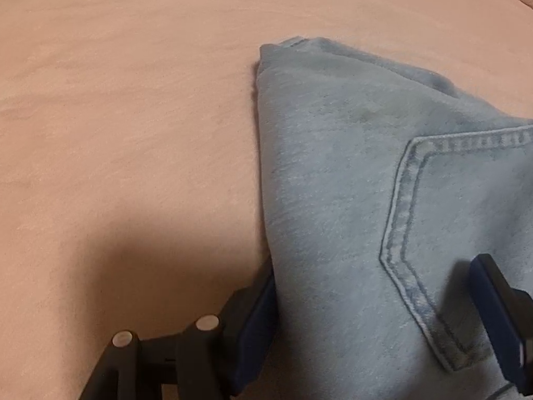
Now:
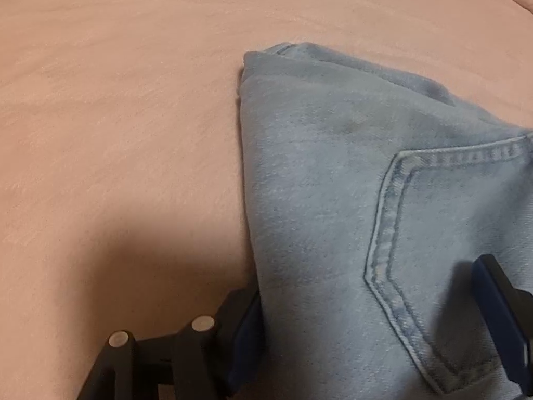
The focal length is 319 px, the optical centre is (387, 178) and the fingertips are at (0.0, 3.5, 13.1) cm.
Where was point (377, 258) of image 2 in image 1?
[392, 239]
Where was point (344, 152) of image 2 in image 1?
[361, 140]
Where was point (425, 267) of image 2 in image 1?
[438, 249]
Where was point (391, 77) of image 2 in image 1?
[400, 71]
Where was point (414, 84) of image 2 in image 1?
[422, 77]
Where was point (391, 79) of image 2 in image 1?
[400, 72]
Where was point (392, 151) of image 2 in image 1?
[406, 138]
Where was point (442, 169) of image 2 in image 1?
[454, 154]
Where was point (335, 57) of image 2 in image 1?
[346, 51]
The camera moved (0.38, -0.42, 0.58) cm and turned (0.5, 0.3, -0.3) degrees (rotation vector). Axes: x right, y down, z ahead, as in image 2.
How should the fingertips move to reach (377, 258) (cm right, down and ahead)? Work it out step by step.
Match in image 1: (392, 239)
Lens distortion: small
Without the rotation = (392, 239) rotated by (-0.5, -0.3, 0.3) degrees = (390, 242)
Parallax in y = 242 − 258 = -16 px
Pixels from centre = 242 − 178 = 64 px
Depth = (focal length × move down − pixels from centre × move ahead) / parallax = (319 × (-0.42) − 64 × 0.58) / (-16) = (-133.98 − 37.12) / (-16) = -171.1 / (-16) = 10.7 cm
Right of the camera = (x − centre x) × depth / focal length = (377 − 387) × 10.7 / 319 = -0.3 cm
Down from the camera = (y − centre y) × depth / focal length = (258 − 178) × 10.7 / 319 = 2.7 cm
Offset = (right, down, depth) − fingertips = (-0.3, 2.7, 10.7) − (0.0, 3.5, 13.1) = (-0.3, -0.8, -2.4) cm
Is that point where the fingertips would close? maybe
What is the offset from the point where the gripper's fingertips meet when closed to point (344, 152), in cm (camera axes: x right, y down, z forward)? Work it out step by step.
Match in image 1: (361, 140)
Lens distortion: too large to triangulate
Depth by eye ≈ 11.6 cm
Right of the camera = (x − centre x) × depth / focal length = (344 − 387) × 11.6 / 319 = -1.6 cm
Down from the camera = (y − centre y) × depth / focal length = (152 − 178) × 11.6 / 319 = -0.9 cm
Offset = (right, down, depth) − fingertips = (-1.6, -0.9, 11.6) − (0.0, 3.5, 13.1) = (-1.6, -4.4, -1.5) cm
Is that point where the fingertips would close? no
